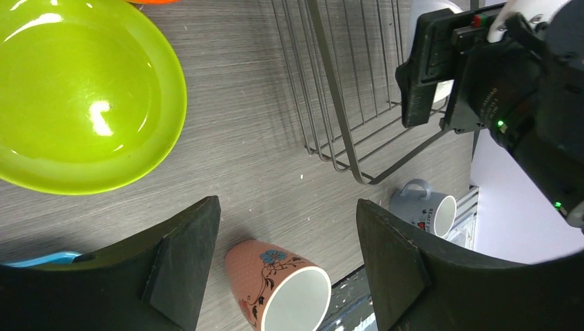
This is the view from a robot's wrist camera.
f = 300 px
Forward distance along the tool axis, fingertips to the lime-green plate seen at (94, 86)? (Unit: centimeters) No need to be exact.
11 cm.

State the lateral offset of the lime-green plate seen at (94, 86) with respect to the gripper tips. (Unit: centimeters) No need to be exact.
About 15 cm to the left.

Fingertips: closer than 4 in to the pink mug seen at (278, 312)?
No

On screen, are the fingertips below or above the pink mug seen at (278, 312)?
In the shot, the fingertips are above the pink mug seen at (278, 312).

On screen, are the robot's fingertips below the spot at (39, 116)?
Yes.

